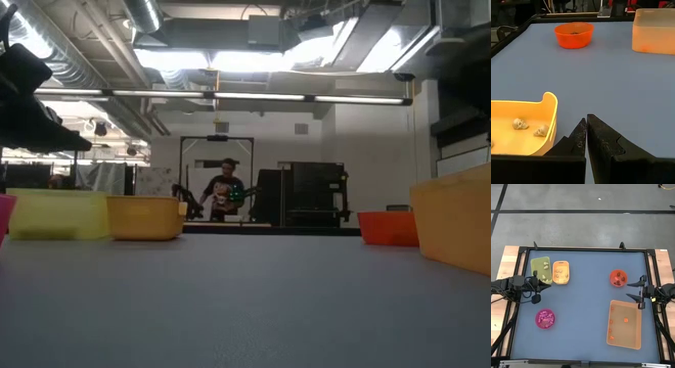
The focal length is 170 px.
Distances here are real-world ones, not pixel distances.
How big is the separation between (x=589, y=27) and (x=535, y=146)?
0.403m

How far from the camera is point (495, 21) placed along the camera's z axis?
3199mm

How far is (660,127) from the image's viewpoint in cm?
25.3

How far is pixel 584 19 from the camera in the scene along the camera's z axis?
677mm

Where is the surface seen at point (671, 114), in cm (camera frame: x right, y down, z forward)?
(13.8, 3.6, 27.4)

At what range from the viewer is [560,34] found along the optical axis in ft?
1.512

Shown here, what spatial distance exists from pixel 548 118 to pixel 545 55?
259mm

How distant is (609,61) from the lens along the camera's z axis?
415 mm

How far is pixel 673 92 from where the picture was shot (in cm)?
31.7

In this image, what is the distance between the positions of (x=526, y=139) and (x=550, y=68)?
0.677 ft

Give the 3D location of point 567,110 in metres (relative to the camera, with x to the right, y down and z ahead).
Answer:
(-0.026, 0.032, 0.283)

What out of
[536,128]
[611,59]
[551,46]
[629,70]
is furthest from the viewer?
[551,46]

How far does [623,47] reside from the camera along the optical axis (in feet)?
1.560

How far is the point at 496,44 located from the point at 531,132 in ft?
1.235

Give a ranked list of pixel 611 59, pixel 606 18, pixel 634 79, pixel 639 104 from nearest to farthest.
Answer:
pixel 639 104 < pixel 634 79 < pixel 611 59 < pixel 606 18

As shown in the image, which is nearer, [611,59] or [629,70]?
[629,70]

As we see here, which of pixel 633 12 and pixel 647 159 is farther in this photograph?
pixel 633 12

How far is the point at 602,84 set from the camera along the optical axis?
13.41 inches

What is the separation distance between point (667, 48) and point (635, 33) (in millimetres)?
86

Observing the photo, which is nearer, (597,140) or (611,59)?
(597,140)

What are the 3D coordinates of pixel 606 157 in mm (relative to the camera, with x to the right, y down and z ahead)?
(9, 25, 64)

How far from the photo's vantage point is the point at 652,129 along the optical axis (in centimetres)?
25.1

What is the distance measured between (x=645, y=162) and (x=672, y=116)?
26.4cm
